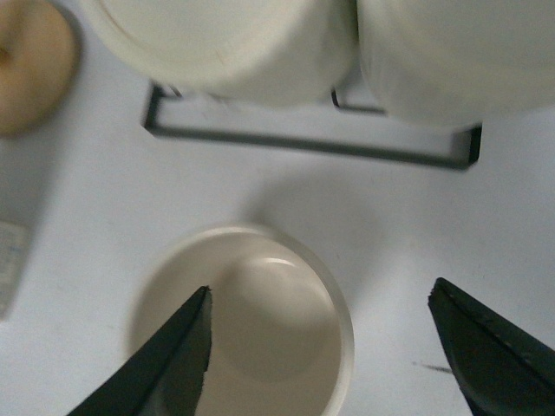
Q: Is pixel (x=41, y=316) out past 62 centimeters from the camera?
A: nope
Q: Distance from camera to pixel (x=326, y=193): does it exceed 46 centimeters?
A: nope
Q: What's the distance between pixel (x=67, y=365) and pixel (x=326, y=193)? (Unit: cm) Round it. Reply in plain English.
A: 22 centimeters or so.
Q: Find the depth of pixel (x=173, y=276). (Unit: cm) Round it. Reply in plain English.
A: Around 16 centimeters.
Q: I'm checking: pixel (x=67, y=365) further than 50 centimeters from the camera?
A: nope
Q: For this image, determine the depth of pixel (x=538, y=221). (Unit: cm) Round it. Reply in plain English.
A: Approximately 21 centimeters.
